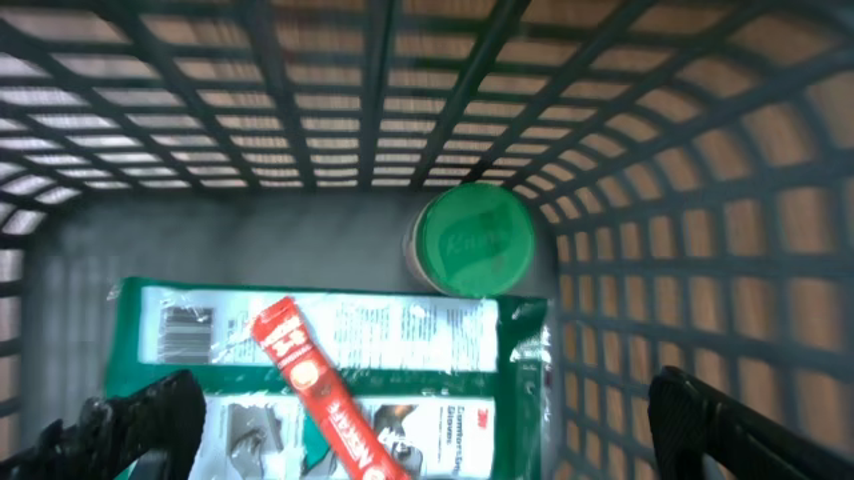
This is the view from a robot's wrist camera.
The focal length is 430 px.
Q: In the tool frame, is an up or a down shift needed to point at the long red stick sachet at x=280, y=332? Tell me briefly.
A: Move down.
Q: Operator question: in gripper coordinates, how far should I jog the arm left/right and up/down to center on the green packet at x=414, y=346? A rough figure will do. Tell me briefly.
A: The gripper should go 1cm to the left and 13cm down.
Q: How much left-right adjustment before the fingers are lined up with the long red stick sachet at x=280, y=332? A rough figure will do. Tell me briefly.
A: That's 10cm to the left.
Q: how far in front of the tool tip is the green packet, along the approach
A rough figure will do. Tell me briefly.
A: Approximately 17cm.
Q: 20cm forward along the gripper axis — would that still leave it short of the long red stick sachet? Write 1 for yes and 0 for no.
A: 0
